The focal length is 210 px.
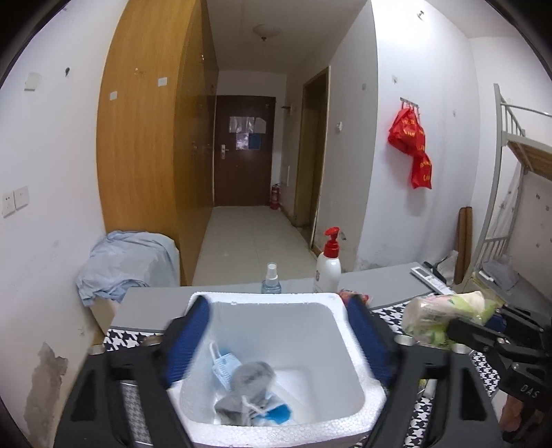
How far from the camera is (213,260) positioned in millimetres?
2072

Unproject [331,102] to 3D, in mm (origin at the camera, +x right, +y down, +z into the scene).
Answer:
(518, -1332, 1701)

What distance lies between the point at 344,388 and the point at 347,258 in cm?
158.6

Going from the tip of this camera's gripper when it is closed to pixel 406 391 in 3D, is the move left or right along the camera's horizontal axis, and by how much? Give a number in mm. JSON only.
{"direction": "right", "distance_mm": 42}

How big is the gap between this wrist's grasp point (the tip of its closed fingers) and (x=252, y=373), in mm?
150

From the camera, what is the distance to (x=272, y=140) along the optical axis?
3.502 meters

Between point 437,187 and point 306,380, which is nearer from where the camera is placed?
point 306,380

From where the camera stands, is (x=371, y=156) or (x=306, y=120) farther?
(x=306, y=120)

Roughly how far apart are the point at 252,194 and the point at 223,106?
68.69 inches

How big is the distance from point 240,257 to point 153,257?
3.834 ft

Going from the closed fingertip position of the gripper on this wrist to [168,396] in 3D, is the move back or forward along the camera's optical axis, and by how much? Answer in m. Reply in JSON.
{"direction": "back", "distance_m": 0.084}

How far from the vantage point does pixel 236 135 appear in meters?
3.346

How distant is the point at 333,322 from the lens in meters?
0.214

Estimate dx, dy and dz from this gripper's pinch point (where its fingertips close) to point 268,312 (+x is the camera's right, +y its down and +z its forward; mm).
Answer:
(-11, 50, 108)

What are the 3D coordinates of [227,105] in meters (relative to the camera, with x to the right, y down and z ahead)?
(-0.864, -2.332, 3.085)

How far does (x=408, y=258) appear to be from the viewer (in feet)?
5.502

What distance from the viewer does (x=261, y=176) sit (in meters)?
3.740

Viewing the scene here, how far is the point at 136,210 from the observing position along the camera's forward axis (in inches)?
45.93

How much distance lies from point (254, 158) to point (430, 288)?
3.568 meters

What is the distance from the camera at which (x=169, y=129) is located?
101.8cm

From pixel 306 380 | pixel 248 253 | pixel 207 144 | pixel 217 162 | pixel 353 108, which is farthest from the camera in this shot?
pixel 217 162

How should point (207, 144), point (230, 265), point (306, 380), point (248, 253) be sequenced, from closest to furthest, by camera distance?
point (306, 380) < point (230, 265) < point (248, 253) < point (207, 144)

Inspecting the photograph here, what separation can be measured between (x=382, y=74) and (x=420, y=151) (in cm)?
60.5

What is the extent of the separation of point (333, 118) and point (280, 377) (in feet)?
6.697

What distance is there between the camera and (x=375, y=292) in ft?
1.683

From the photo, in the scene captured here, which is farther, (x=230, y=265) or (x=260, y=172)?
(x=260, y=172)

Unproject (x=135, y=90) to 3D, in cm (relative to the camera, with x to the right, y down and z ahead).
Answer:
(-87.7, -92.7, 84.0)
